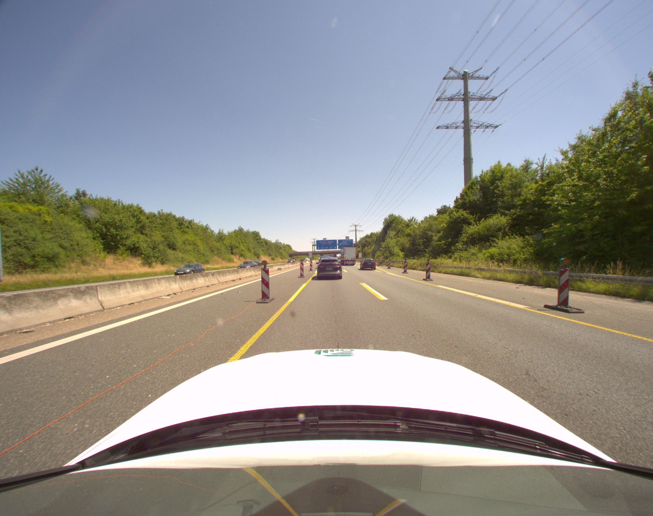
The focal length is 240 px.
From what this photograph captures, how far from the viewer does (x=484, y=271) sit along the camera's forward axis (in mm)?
18160

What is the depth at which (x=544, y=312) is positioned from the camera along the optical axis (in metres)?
6.71

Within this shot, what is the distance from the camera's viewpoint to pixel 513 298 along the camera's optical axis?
29.7 ft

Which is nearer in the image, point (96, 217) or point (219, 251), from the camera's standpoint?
point (96, 217)

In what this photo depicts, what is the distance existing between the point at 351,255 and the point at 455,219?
2296cm

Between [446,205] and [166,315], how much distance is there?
4913 cm

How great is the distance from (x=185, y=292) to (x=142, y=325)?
6.46 meters

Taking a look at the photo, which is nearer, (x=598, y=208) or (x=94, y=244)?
(x=598, y=208)

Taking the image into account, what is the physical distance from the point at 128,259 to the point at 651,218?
172 ft

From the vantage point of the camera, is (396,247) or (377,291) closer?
(377,291)

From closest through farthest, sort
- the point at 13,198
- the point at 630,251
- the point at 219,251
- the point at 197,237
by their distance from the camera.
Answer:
the point at 630,251, the point at 13,198, the point at 197,237, the point at 219,251

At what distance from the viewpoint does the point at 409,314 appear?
6.54 meters

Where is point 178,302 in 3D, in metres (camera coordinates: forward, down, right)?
(8.81, 1.62, -5.51)

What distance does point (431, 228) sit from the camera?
3899cm

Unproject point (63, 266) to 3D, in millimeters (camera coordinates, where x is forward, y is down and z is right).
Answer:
(25720, 1006, -28179)

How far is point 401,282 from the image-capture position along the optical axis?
1524 cm

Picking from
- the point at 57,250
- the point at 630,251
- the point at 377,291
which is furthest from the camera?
the point at 57,250

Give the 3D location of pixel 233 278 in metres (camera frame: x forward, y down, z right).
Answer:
(17.84, 1.58, -7.13)

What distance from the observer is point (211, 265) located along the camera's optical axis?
56.2 m

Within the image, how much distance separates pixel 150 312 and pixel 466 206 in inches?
1336

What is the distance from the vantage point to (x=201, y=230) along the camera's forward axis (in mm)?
63796

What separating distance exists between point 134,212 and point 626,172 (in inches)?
2184

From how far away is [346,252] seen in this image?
49.9 m
